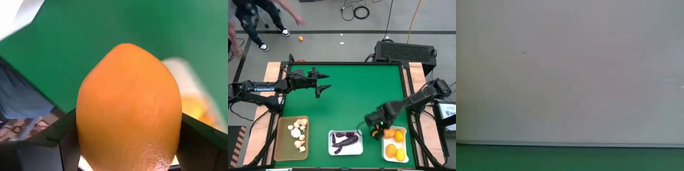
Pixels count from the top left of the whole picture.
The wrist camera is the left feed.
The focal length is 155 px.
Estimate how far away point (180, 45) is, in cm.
17.7
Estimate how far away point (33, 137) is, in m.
0.062
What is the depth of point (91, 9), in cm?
17.8
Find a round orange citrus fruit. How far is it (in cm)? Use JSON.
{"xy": [128, 107], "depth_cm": 6.8}
